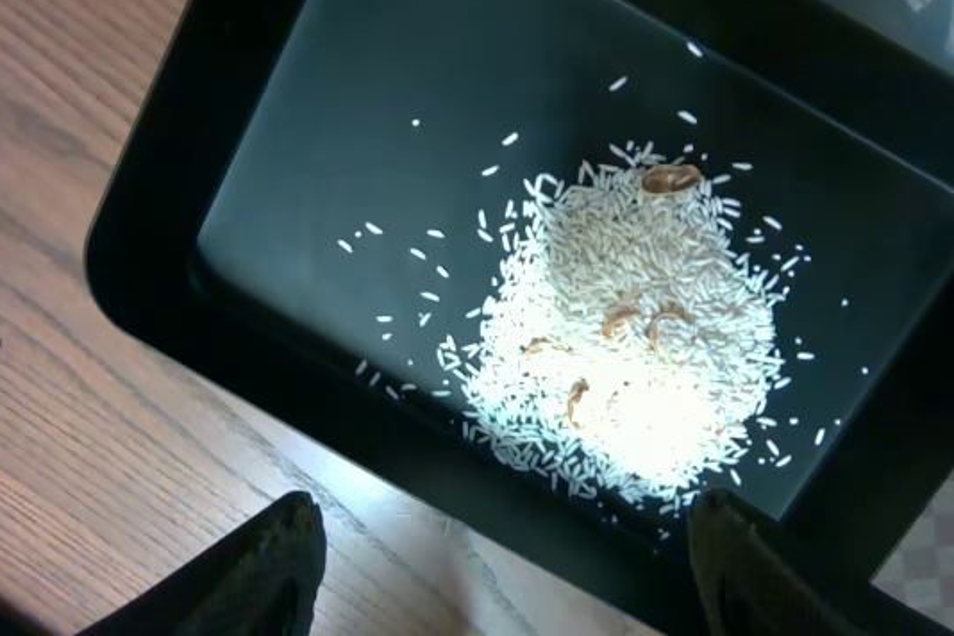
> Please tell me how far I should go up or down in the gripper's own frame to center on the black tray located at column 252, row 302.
2.2 cm down
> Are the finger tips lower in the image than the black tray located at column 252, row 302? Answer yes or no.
yes
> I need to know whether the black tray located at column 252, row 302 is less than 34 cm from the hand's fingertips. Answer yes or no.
yes
